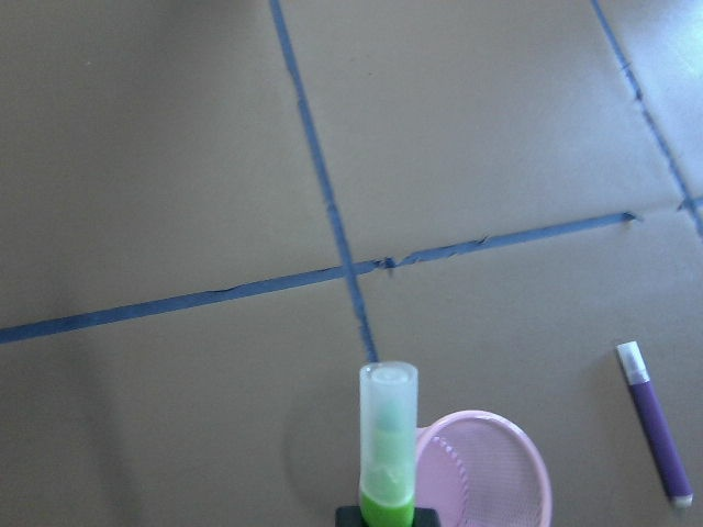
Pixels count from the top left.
> Distance of the surface at (534, 348) from the lens?
Roughly 0.419 meters.
> Next: the surface at (277, 184) or the surface at (92, 473), which is closer to the camera?
The surface at (92, 473) is nearer the lens.
> depth of the surface at (242, 337)
About 0.364 meters.
> What distance is there between the surface at (277, 184) and the surface at (534, 348)?
~0.247 meters
> Please estimate how far the surface at (242, 337) lies from the surface at (92, 473).
Somewhere around 0.124 meters.
> From this vantage point, how far off is the surface at (225, 190)?
The depth is 0.393 meters.
> camera to the surface at (186, 220) distance pls
About 0.379 meters from the camera.
